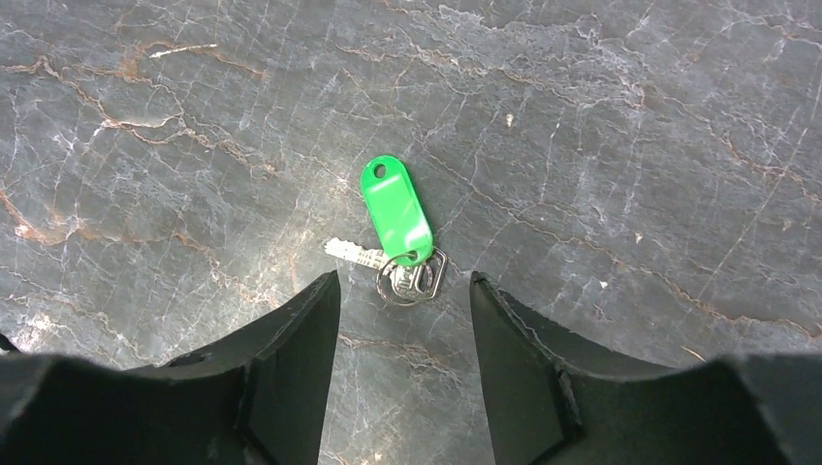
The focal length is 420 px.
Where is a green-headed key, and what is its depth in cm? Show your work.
Pixel: (392, 202)
Endpoints: (375, 159), (416, 264)
Size in pixels = sqrt((416 - 375)**2 + (264 - 159)**2) = 113 px
Physical size ~ 4.8 cm
Depth = focal length * physical size / size in pixels = 420 * 4.8 / 113 = 17.8 cm
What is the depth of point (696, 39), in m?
0.175
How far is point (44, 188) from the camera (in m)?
0.200
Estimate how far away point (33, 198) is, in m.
0.200
